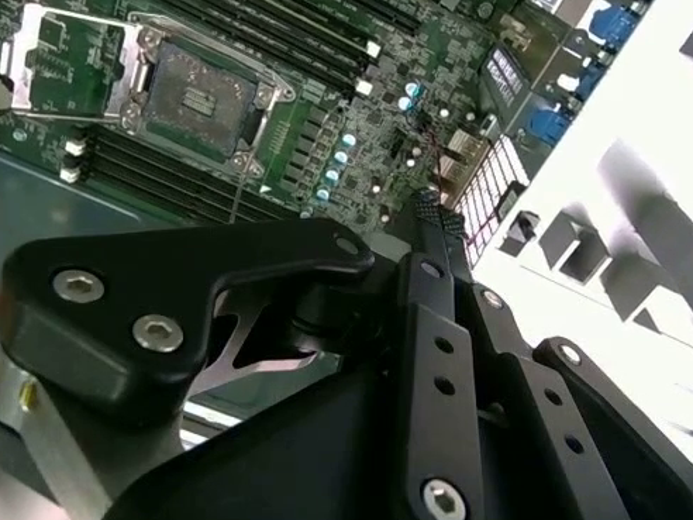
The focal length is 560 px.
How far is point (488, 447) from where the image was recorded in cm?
8.5

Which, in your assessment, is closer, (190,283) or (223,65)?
(190,283)

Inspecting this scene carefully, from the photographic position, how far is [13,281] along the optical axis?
73 mm

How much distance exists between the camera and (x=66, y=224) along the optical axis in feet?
1.161

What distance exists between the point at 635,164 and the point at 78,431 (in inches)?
14.74

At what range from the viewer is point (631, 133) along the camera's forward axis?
1.141 feet

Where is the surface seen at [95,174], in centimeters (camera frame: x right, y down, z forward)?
(-16.5, -5.6, 37.8)

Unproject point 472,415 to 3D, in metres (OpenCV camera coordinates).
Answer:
(0.018, 0.022, 0.078)

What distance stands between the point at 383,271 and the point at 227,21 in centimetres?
25.6

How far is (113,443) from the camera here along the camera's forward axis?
0.070 metres

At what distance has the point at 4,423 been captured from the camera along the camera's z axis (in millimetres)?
81

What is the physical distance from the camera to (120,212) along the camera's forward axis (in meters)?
0.385

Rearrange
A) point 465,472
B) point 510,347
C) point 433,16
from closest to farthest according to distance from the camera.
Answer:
point 465,472 < point 510,347 < point 433,16

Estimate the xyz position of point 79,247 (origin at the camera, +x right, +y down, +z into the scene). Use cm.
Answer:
(-3.8, -0.2, 8.3)

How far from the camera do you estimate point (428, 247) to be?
13.6 centimetres

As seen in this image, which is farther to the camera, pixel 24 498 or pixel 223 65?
pixel 24 498

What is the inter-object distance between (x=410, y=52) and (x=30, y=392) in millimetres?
293

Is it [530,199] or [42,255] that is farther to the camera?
[530,199]

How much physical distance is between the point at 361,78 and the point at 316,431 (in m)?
0.279

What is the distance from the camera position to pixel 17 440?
81 mm

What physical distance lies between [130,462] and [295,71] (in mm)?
298

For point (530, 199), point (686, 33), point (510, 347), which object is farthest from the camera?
point (530, 199)

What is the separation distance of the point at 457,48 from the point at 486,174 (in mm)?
78
